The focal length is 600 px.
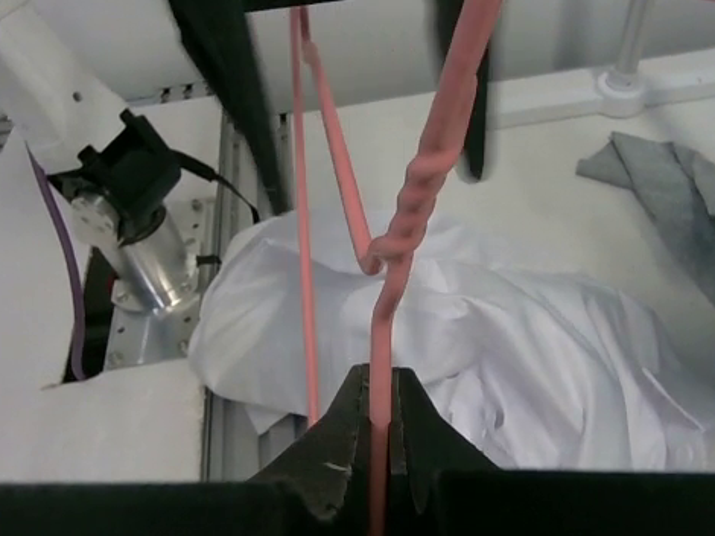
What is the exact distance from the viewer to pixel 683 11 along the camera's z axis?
0.812 m

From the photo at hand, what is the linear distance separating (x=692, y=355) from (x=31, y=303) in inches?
23.24

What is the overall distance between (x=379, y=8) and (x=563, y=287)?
20.48 inches

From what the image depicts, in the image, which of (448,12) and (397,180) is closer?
(448,12)

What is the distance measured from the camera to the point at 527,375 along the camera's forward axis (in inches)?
12.82

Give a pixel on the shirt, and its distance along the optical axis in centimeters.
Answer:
(546, 363), 32.0 centimeters

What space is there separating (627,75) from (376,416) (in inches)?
25.60

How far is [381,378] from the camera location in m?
0.117

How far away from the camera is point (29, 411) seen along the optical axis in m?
0.500

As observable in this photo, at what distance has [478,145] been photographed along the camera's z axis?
0.182 m

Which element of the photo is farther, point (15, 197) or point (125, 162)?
point (15, 197)

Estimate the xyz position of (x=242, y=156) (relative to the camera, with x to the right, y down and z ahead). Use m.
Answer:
(-0.133, -0.130, 0.711)

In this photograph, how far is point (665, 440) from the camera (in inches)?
14.39

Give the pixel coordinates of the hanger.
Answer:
(376, 379)

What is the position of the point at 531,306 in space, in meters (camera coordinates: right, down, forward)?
(0.097, 0.022, 0.328)

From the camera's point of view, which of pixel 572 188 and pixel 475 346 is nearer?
pixel 475 346

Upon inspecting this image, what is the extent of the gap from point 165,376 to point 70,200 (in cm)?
15.7

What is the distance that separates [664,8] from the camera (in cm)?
80.6

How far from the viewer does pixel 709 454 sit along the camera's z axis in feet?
1.326
